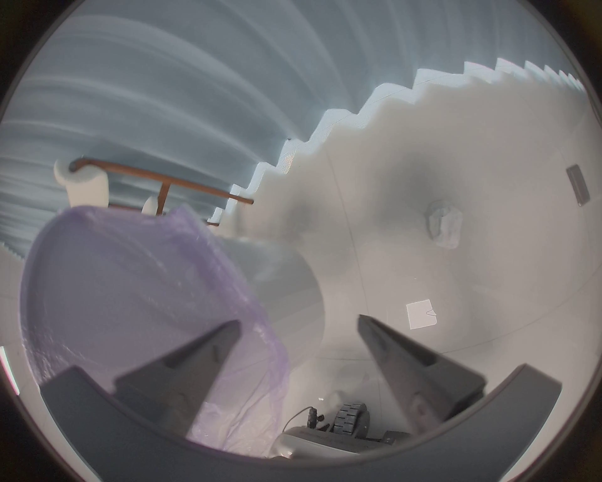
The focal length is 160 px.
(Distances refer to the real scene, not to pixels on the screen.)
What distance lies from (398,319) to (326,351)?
0.240 metres

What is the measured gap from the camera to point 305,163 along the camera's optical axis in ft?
1.869

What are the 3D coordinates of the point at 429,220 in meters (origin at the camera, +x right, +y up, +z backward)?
(0.291, 0.048, -0.307)

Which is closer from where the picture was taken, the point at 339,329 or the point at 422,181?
the point at 422,181

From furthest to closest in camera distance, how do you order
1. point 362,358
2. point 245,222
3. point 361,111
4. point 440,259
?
point 245,222 → point 361,111 → point 362,358 → point 440,259

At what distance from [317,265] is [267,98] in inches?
20.04

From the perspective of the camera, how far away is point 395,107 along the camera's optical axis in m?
0.377

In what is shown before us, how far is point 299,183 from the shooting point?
57.7cm

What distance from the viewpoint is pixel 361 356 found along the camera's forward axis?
0.380 meters

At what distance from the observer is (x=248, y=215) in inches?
29.48

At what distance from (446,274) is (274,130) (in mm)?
705

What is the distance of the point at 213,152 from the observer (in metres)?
0.550

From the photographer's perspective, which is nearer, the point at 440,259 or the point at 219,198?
the point at 440,259

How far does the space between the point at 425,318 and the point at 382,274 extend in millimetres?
154

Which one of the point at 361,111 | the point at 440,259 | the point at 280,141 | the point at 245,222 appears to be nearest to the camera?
the point at 440,259

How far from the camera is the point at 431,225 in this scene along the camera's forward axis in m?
0.299

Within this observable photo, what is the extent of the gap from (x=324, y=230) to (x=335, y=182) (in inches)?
6.20

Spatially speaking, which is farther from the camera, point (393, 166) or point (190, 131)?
point (190, 131)

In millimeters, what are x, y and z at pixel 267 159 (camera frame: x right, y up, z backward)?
(-131, 319, -586)

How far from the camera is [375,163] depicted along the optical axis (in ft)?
1.365

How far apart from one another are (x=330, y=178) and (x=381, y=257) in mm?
288

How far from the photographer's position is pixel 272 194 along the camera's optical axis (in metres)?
0.661

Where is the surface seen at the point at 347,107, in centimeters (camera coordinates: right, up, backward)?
(15.3, 44.3, -43.3)
